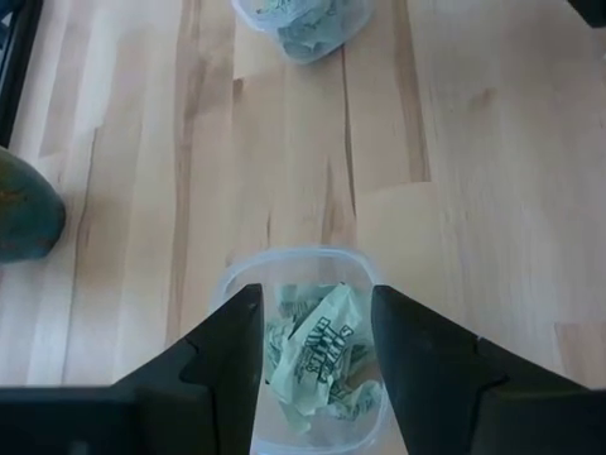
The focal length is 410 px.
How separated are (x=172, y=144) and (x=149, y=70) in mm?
89

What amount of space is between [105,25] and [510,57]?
371mm

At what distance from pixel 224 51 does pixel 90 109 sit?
144mm

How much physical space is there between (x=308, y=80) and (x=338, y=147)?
0.196ft

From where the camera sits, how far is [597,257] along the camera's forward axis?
187mm

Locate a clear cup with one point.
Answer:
(303, 272)

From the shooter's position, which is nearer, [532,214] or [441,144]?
[532,214]

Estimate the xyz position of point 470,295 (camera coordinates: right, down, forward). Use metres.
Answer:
(0.080, 0.033, 0.201)

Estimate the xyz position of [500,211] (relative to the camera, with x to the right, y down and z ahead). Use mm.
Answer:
(98, -8, 208)

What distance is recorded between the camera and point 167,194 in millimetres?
297

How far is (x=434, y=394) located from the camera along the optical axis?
72 mm

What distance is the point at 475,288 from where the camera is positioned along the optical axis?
20.1 centimetres

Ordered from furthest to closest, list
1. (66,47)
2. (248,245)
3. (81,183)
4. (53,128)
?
(66,47) > (53,128) > (81,183) > (248,245)

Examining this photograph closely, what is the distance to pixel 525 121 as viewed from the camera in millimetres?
218

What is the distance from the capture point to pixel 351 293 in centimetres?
19.1

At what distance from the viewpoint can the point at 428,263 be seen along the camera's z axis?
0.213 m

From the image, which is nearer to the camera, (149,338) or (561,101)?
(561,101)

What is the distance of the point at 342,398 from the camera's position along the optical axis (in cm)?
16.7
